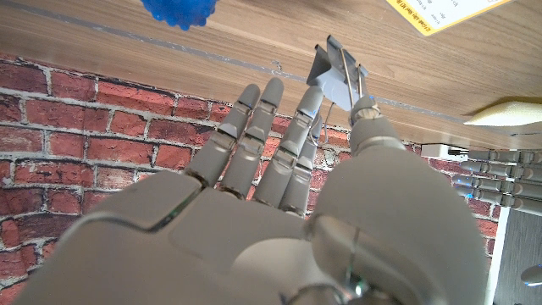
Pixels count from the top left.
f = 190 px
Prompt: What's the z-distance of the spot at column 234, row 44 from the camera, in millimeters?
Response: 254 millimeters, roughly.

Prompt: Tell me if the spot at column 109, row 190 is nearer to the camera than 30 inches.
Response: yes

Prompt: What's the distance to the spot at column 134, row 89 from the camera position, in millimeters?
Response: 511 millimeters or so.

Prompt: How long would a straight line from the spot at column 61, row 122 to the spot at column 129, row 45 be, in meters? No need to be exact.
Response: Roughly 0.38 meters in a straight line.

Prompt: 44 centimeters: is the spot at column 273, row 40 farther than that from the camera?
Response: no

